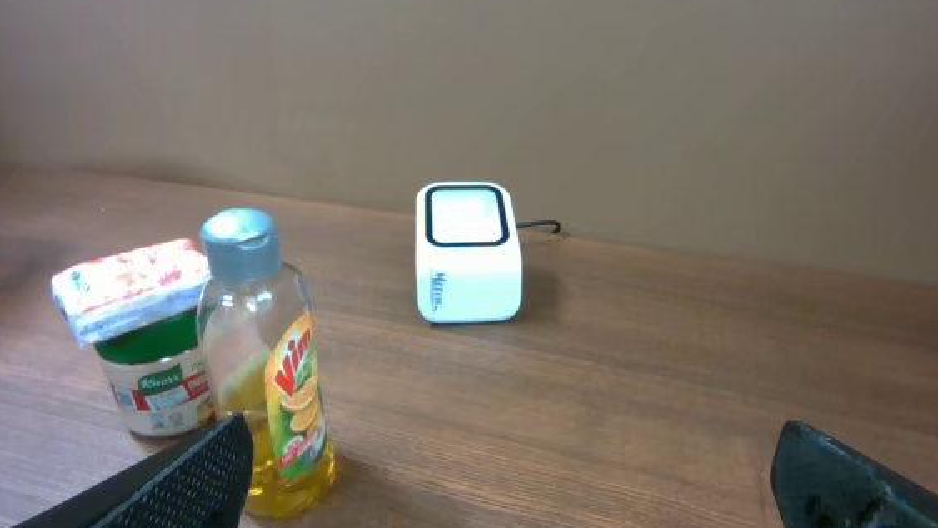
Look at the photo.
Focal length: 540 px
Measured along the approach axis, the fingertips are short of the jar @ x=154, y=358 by 17.8 cm.
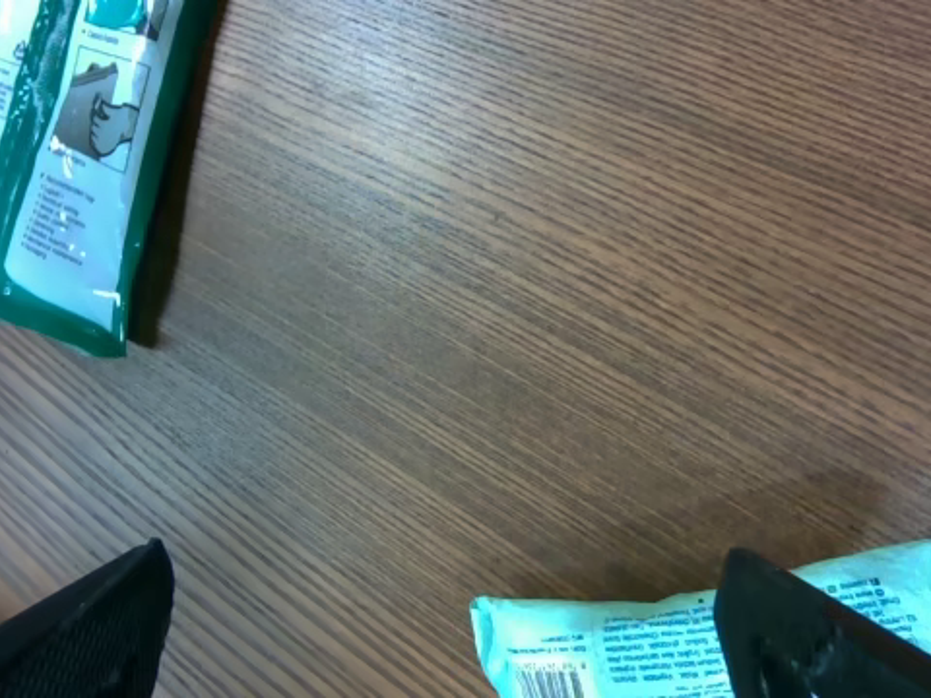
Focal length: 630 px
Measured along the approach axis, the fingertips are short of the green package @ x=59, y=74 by 19.6 cm.
